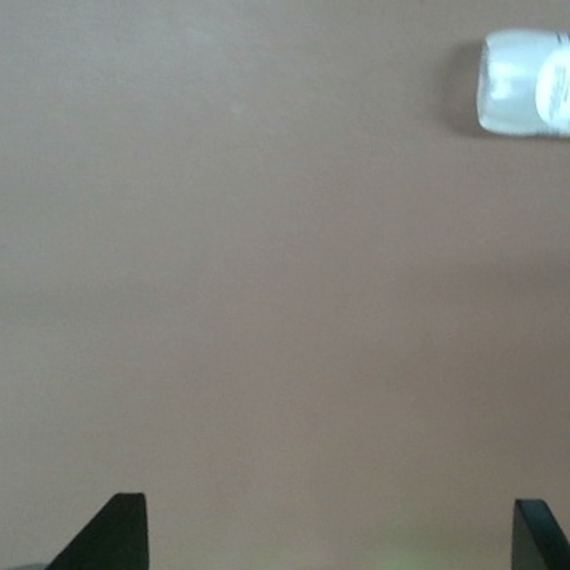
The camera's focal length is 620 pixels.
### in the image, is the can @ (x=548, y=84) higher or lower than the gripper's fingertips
Higher.

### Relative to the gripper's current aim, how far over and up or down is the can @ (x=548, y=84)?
13.7 cm to the right, then 19.1 cm up.

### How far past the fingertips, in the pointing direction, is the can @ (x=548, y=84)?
29.4 cm.

